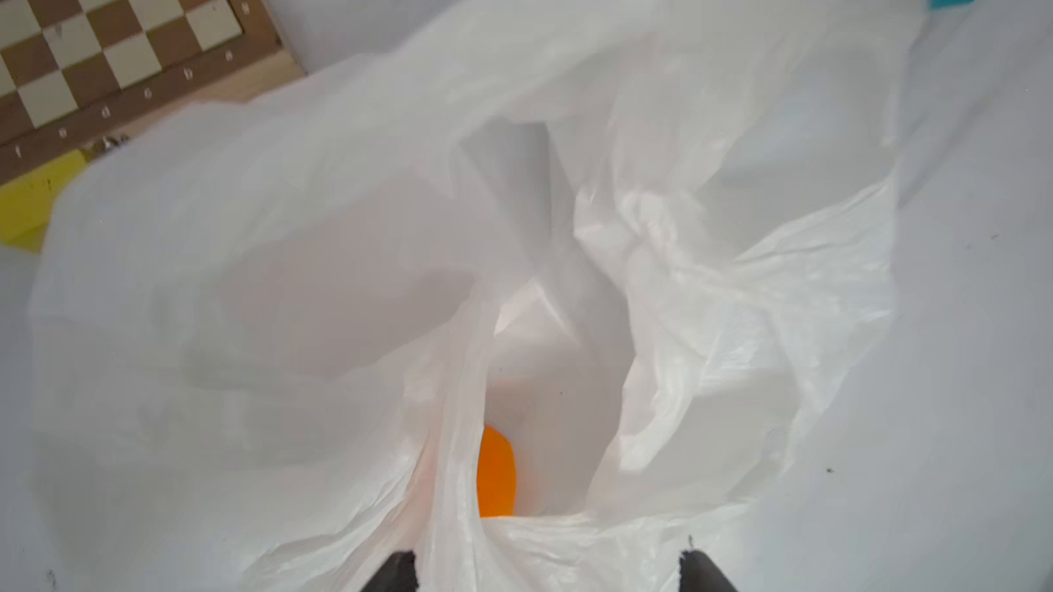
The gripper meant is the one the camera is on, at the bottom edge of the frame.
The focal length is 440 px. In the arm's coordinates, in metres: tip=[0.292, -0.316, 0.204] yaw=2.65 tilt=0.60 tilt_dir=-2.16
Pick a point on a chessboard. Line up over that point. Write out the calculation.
Chessboard: at (74, 39)
Spot straight below the gripper: (524, 453)
Offset right in the picture ≈ -0.273 m
Offset up in the picture ≈ 0.235 m
Picture right, in the arm's axes = (cos(yaw), sin(yaw)) = (cos(2.65), sin(2.65)) = (-0.882, 0.472)
Picture up, in the arm's axes = (-sin(yaw), cos(yaw)) = (-0.472, -0.882)
Move = offset right × picture right + offset up × picture up = -0.273 × (-0.882, 0.472) + 0.235 × (-0.472, -0.882) = (0.130, -0.336) m
New position = tip + move = (0.292, -0.316) + (0.130, -0.336) = (0.422, -0.652) m
Distance to move = √(0.130² + (-0.336)²) = 0.360 m
Lined up before moving (within 0.02 m)? 0.360 ≥ 0.02, so no
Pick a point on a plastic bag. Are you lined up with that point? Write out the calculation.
Plastic bag: at (513, 211)
Spot straight below the gripper: (524, 453)
Offset right in the picture ≈ -0.009 m
Offset up in the picture ≈ 0.152 m
Picture right, in the arm's axes = (cos(yaw), sin(yaw)) = (cos(2.65), sin(2.65)) = (-0.882, 0.472)
Picture up, in the arm's axes = (-sin(yaw), cos(yaw)) = (-0.472, -0.882)
Move = offset right × picture right + offset up × picture up = -0.009 × (-0.882, 0.472) + 0.152 × (-0.472, -0.882) = (-0.064, -0.138) m
New position = tip + move = (0.292, -0.316) + (-0.064, -0.138) = (0.228, -0.454) m
Distance to move = √((-0.064)² + (-0.138)²) = 0.152 m
Lined up (within 0.02 m)? 0.152 ≥ 0.02, so no
